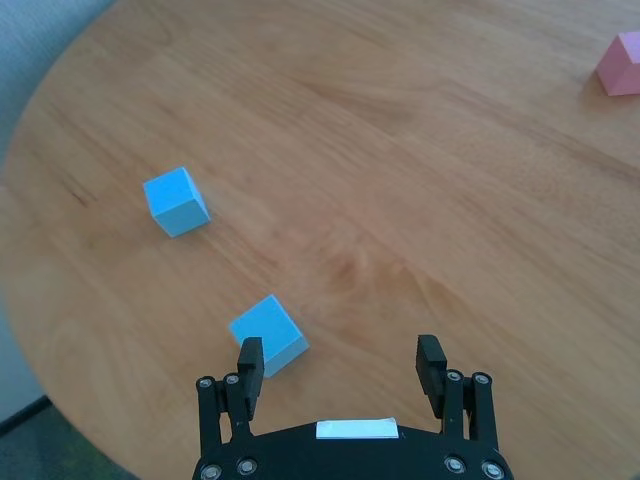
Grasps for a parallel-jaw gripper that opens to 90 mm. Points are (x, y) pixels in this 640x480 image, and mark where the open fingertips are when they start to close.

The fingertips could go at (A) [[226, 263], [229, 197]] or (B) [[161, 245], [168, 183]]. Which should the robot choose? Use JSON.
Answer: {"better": "B", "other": "misses"}

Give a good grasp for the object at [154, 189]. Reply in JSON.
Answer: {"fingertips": [[148, 223], [216, 194]]}

